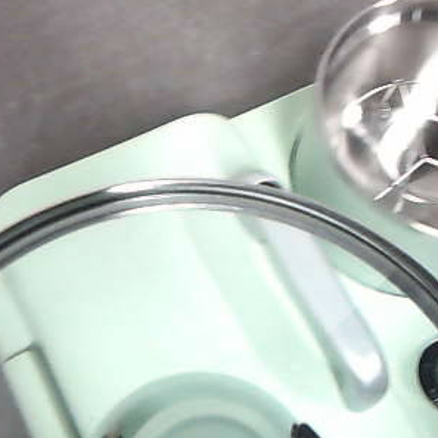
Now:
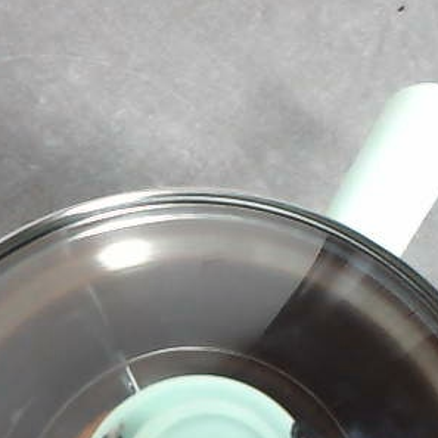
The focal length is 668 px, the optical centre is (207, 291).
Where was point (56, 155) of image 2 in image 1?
out of view
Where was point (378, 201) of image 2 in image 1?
out of view
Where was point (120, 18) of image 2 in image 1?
out of view
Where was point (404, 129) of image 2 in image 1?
out of view
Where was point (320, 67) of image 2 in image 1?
out of view
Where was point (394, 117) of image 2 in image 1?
out of view
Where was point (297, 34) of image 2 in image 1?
out of view
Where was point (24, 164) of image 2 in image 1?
out of view
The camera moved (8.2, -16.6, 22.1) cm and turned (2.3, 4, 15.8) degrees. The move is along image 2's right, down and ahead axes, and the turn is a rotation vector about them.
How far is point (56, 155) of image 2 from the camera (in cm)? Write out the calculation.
Same point in image 1: out of view, so can't triangulate
Depth ≈ 35.2 cm
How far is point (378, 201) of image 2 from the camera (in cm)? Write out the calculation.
Same point in image 1: out of view, so can't triangulate
Depth ≈ 21.0 cm
